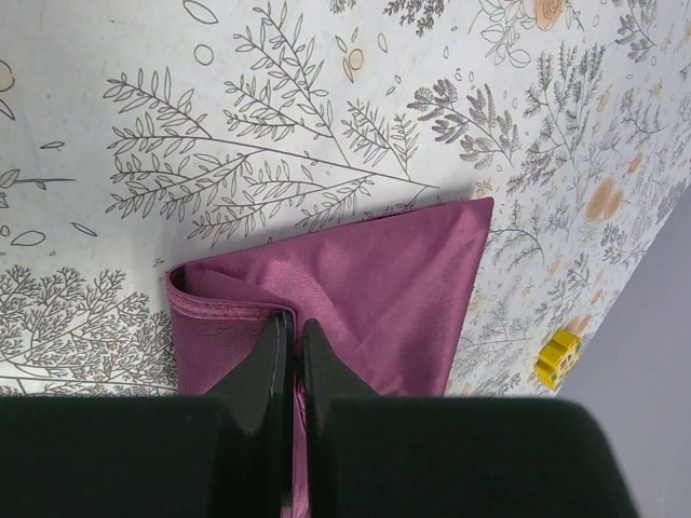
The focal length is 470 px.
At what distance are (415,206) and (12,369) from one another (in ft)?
0.611

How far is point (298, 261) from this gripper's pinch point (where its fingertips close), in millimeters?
49

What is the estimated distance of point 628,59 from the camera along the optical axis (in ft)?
1.086

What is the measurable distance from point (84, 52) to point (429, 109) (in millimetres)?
147

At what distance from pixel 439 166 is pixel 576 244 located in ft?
0.800

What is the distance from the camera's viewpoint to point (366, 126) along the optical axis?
19.5 centimetres

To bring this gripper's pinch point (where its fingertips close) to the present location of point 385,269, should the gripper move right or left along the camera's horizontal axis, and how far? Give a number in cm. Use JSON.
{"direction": "right", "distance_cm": 3.6}

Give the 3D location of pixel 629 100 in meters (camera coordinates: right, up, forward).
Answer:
(0.210, 0.118, 0.364)

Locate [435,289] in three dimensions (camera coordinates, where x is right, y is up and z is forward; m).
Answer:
(0.050, -0.018, 0.270)

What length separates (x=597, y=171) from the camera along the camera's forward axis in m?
0.382

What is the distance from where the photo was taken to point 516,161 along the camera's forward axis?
0.954ft

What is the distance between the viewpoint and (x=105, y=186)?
0.133m

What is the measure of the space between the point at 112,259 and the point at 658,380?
69.5 cm

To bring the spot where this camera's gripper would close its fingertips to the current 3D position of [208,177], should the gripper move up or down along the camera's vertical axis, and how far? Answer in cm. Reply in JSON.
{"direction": "up", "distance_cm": 4.8}

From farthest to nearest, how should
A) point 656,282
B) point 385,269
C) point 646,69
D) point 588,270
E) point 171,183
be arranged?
point 656,282 > point 588,270 > point 646,69 > point 385,269 > point 171,183

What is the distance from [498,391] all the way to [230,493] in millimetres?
474

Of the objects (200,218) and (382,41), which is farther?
(382,41)

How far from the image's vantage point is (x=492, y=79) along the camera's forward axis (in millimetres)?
238

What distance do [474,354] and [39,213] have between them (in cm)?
33.6

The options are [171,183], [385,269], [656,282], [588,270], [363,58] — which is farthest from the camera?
[656,282]

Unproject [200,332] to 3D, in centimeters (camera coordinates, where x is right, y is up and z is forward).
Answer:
(-4.8, -2.4, 14.9)

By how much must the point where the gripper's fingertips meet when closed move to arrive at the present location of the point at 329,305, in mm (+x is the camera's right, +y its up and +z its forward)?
(8, -2, 70)

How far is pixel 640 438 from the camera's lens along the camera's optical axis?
632 millimetres

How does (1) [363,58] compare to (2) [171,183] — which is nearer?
(2) [171,183]

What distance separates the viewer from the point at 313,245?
19.6 centimetres

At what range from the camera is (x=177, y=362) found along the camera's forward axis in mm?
162

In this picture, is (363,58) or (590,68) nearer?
(363,58)
